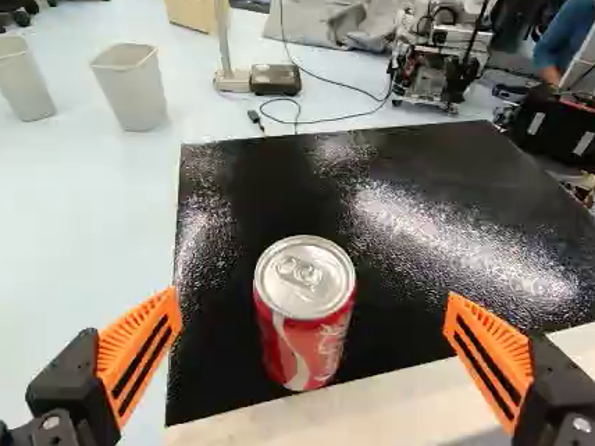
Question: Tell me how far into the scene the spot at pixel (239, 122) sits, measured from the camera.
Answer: around 2.08 metres

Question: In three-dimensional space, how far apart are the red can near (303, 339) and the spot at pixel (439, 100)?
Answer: around 2.40 metres

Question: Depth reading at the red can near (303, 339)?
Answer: around 0.19 metres

